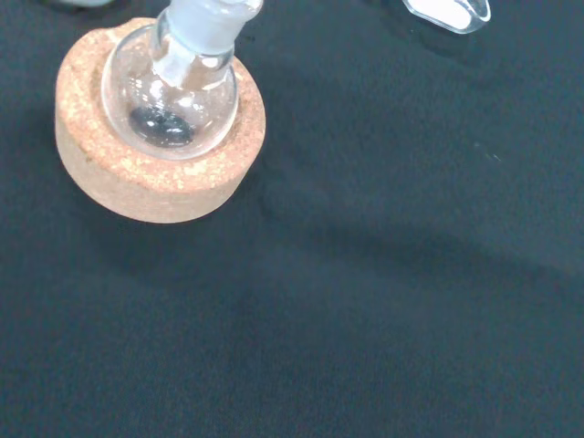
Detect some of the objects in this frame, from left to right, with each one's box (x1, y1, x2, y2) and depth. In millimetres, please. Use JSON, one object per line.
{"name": "cork ring stand", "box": [56, 18, 266, 224], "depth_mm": 195}
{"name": "round-bottom glass flask", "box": [101, 0, 262, 160], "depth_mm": 194}

